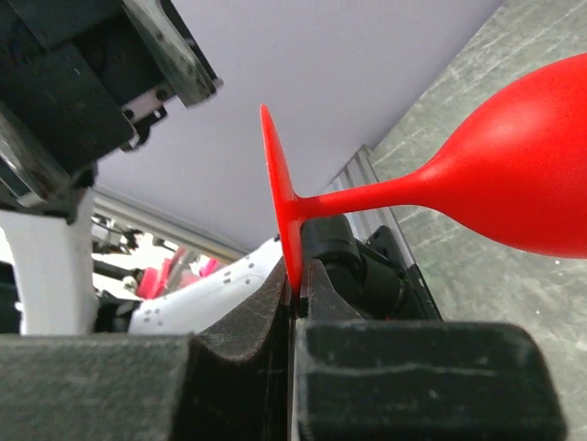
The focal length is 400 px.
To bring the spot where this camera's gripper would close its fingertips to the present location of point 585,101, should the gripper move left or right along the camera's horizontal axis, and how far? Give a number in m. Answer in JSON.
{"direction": "right", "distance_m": 0.089}

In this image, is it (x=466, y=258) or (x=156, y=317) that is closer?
(x=466, y=258)

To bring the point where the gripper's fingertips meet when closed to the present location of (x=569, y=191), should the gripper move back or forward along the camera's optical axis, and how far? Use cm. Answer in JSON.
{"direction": "back", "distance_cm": 2.9}

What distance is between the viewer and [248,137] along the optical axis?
64.0 cm

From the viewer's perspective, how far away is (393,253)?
47.8cm

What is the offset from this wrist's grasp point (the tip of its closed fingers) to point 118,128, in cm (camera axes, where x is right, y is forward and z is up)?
(-8.8, 4.7, 6.2)

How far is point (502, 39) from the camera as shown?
0.48 meters

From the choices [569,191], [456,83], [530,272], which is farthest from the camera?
[456,83]

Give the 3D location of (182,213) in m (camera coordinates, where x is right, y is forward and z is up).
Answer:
(-0.197, 0.720, 0.012)

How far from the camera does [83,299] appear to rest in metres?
0.38

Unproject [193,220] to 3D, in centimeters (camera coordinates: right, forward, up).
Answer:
(-17.9, 73.2, -0.1)

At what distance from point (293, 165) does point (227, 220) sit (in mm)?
164

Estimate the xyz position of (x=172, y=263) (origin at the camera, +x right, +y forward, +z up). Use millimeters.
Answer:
(-399, 1351, -141)

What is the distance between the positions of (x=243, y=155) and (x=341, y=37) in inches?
9.35

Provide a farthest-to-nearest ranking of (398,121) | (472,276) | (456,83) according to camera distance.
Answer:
1. (398,121)
2. (456,83)
3. (472,276)

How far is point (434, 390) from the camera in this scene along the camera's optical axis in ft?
0.10

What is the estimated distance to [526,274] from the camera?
0.33 metres

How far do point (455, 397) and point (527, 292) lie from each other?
35.2cm

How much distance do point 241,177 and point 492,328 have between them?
0.66 metres

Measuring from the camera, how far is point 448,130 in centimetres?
49.8

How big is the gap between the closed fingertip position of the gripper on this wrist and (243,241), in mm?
629

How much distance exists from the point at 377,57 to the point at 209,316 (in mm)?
428

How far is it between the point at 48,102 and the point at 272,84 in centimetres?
43.9

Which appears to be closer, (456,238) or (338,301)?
(338,301)

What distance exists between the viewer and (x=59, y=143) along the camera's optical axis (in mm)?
188

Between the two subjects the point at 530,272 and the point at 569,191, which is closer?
the point at 569,191

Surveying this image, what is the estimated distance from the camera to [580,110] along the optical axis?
0.12 m
